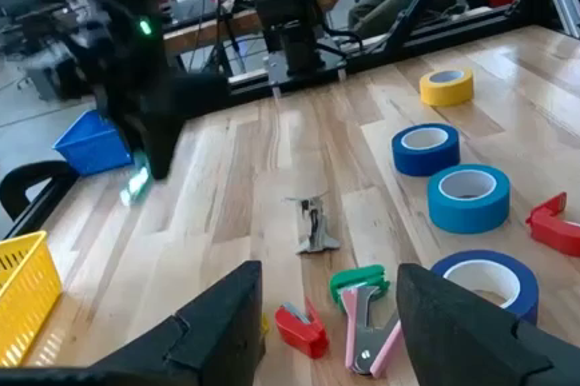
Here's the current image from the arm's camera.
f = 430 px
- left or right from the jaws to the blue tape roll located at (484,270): Right
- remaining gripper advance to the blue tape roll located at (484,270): 14 centimeters
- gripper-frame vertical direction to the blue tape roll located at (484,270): Down
